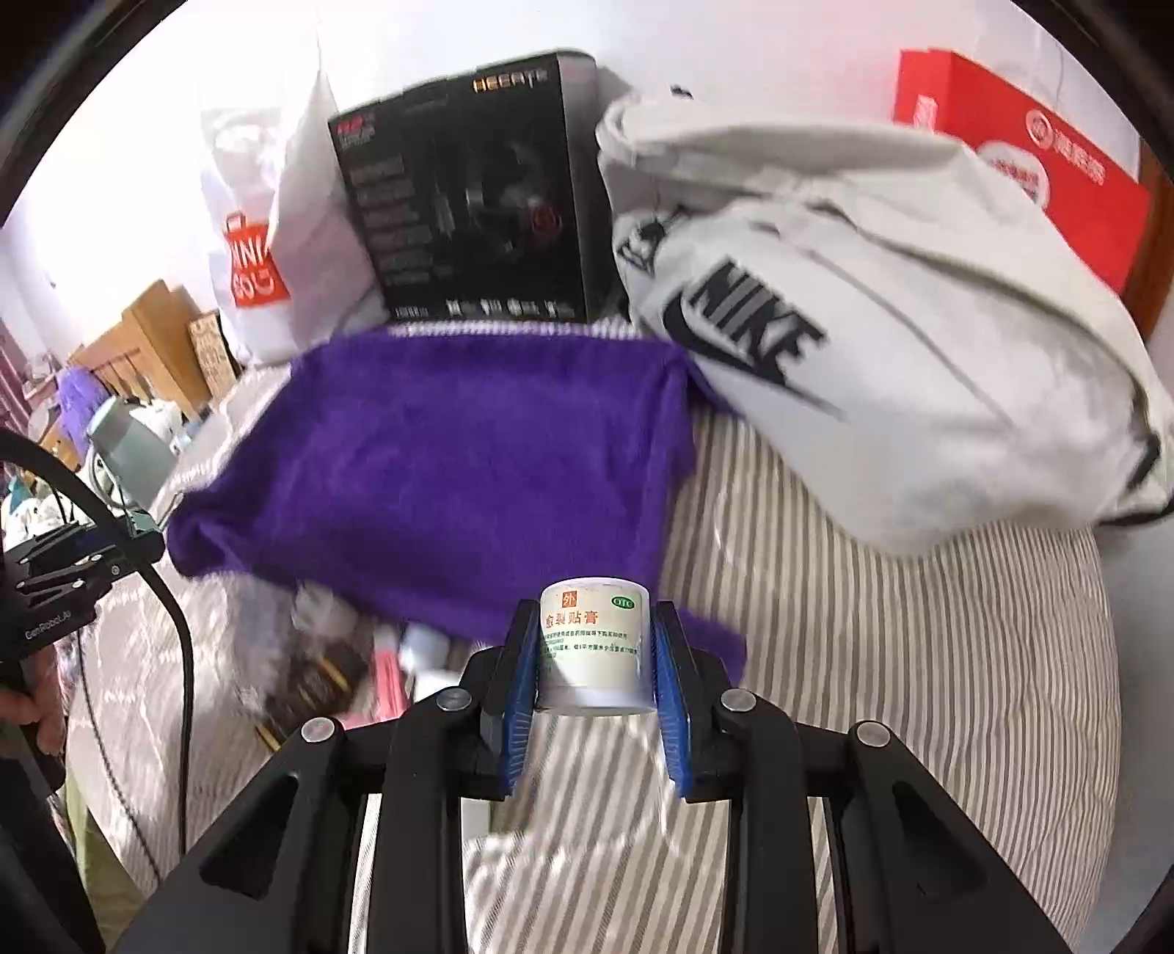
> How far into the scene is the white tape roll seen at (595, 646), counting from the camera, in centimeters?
9.6
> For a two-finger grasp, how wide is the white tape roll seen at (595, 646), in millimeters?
25
